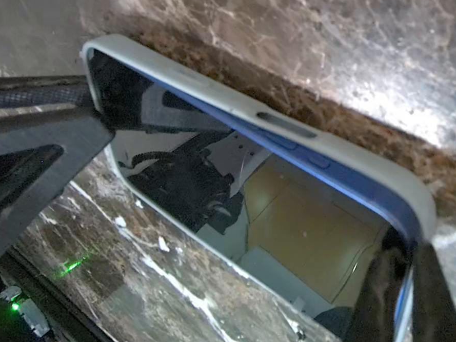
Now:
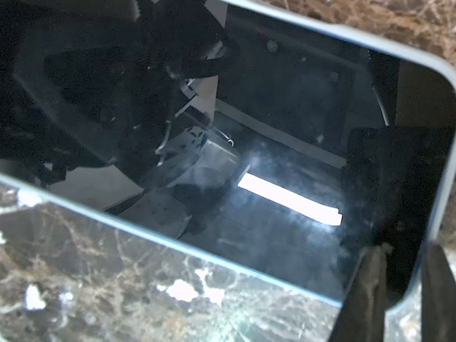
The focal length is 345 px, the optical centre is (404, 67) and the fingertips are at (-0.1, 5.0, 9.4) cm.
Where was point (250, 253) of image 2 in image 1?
[278, 289]
